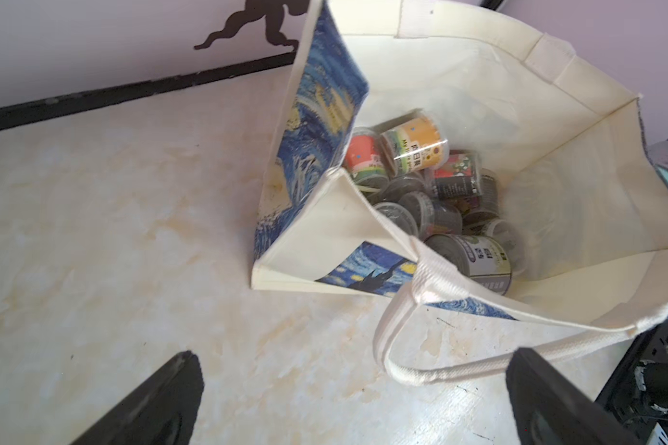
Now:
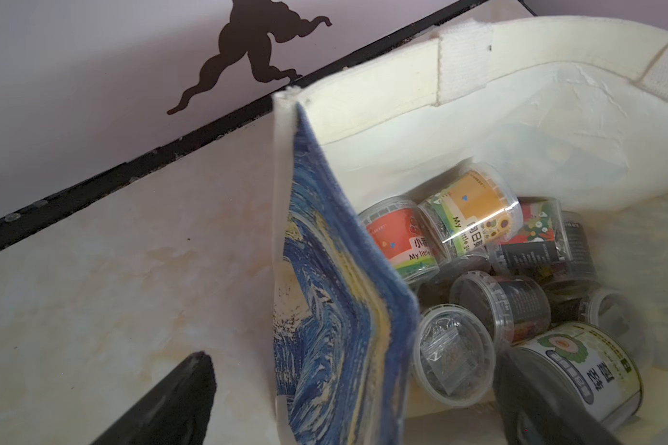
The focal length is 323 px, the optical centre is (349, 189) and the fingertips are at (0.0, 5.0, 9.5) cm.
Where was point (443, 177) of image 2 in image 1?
[400, 118]
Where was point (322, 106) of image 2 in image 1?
[334, 6]
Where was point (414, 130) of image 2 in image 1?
[383, 51]
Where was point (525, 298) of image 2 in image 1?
[446, 213]
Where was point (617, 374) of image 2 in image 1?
[495, 257]
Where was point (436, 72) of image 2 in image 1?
[398, 15]
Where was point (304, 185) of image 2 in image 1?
[314, 64]
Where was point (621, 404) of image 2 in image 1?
[494, 274]
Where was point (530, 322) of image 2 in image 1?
[447, 228]
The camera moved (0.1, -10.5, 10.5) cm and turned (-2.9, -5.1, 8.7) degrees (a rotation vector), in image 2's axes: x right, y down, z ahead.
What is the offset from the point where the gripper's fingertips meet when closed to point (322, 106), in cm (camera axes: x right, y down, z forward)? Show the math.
In image 1: (334, 6)
Lens distortion: small, but non-square pixels can throw off triangulation
Estimated depth ≈ 13.8 cm
Right of the camera ≈ -1.2 cm
Down from the camera ≈ -3.3 cm
Offset = (right, down, depth) − fingertips = (-1.2, -3.3, 13.8) − (0.0, 5.0, 9.5) = (-1.2, -8.3, 4.3) cm
Is that point where the fingertips would close? no
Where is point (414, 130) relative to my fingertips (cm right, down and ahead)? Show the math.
In image 1: (383, 51)
Lens distortion: small, but non-square pixels can throw off triangulation
Estimated depth ≈ 18.6 cm
Right of the camera ≈ 3.8 cm
Down from the camera ≈ -3.2 cm
Offset = (right, down, depth) − fingertips = (3.8, -3.2, 18.6) − (0.0, 5.0, 9.5) = (3.8, -8.2, 9.1) cm
Is that point where the fingertips would close? no
